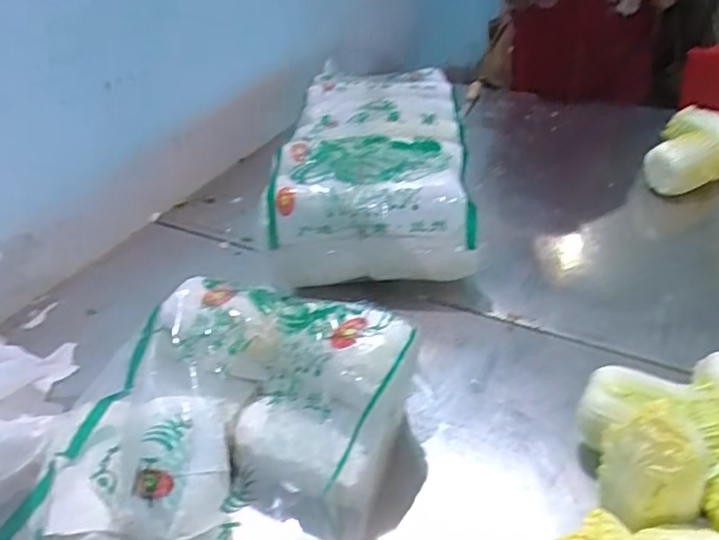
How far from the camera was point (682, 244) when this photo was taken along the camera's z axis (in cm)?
102.0

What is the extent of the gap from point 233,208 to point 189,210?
9.7 cm

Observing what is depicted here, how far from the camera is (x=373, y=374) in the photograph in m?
0.614

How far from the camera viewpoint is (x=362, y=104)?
3.564 feet

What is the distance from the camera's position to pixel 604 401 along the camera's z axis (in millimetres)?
652

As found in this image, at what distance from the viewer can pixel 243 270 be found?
1.090 metres

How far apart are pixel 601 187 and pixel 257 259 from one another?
2.129 feet

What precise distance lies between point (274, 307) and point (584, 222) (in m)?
0.625

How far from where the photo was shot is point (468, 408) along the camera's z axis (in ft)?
2.535

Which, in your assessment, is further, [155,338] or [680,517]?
[155,338]

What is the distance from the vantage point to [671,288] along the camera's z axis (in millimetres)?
906

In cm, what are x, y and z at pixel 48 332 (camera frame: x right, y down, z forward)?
(-51.8, 10.4, 100.4)

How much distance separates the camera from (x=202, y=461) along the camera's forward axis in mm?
618

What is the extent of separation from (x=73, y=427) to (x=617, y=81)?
1262 mm

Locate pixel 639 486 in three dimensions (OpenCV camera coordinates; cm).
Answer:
(26.1, 20.2, 56.2)

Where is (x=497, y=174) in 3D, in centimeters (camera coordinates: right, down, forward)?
(27.4, -19.0, 119.8)

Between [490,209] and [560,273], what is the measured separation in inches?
9.38

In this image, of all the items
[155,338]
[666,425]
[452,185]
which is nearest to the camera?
[666,425]

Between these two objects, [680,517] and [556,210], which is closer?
[680,517]

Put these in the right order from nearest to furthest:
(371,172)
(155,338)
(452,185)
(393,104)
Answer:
(155,338) → (452,185) → (371,172) → (393,104)

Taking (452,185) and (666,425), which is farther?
(452,185)

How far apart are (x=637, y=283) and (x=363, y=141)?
477mm

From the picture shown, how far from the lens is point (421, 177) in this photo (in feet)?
2.868
